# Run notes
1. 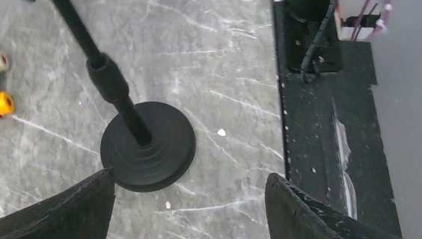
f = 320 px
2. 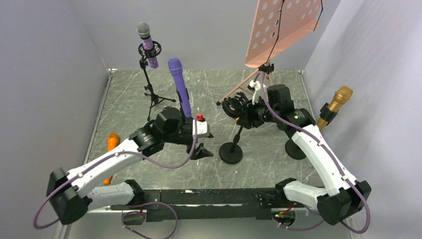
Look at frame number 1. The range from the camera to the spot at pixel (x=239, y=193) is 364 millimeters.
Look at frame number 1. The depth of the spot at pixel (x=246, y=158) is 380 millimeters.
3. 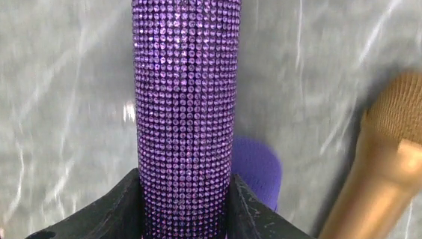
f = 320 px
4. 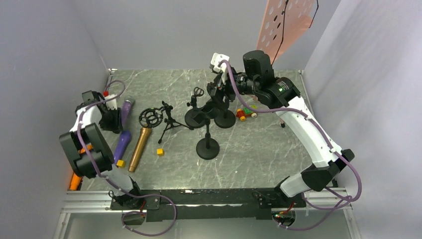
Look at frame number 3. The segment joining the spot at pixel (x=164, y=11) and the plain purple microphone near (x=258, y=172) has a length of 98 millimeters.
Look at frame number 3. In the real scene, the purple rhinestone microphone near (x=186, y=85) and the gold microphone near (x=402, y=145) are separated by 118 millimeters, point to point.
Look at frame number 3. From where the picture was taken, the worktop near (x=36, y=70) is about 170 millimeters away.
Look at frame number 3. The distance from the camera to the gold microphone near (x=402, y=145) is 159 millimeters.
